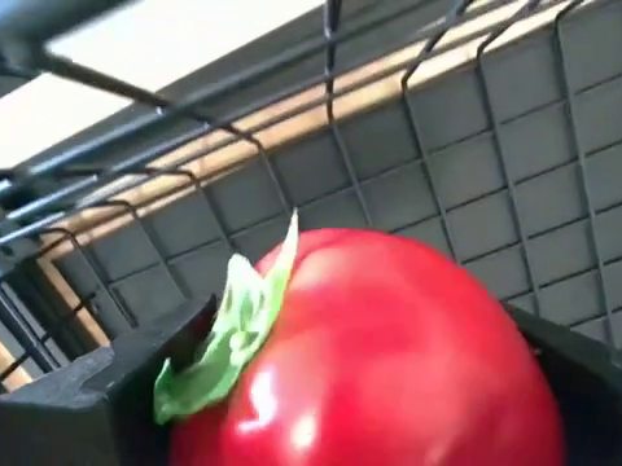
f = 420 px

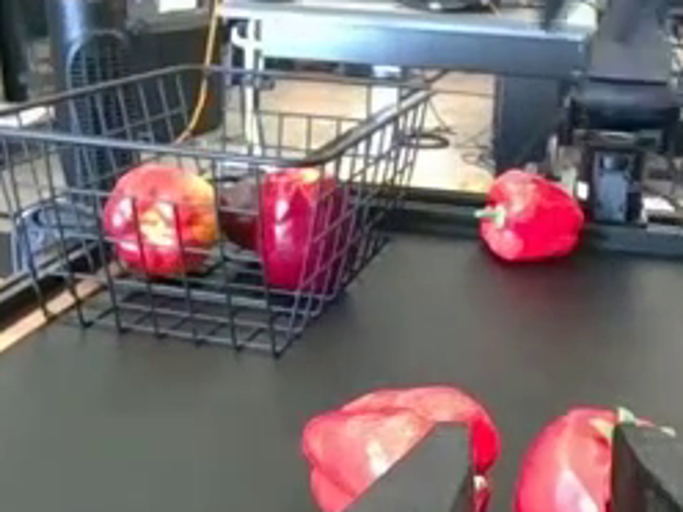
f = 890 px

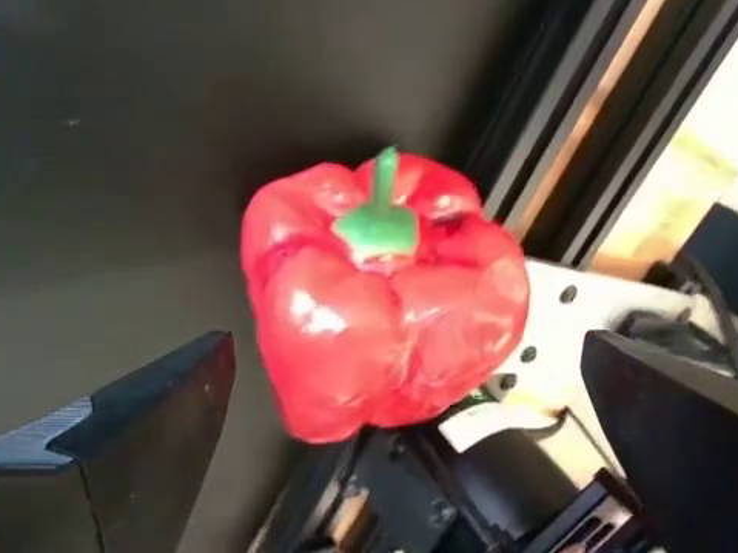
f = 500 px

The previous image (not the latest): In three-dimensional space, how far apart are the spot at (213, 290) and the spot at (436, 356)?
Approx. 17.6 centimetres
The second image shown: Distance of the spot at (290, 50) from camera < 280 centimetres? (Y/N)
Y
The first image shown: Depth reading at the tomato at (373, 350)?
Approx. 6.8 centimetres
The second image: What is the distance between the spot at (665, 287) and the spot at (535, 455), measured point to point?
Approx. 34.0 centimetres
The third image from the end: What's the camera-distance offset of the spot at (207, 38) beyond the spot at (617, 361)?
Approx. 6.6 centimetres
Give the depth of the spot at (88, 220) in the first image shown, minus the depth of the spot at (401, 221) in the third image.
5.2 centimetres
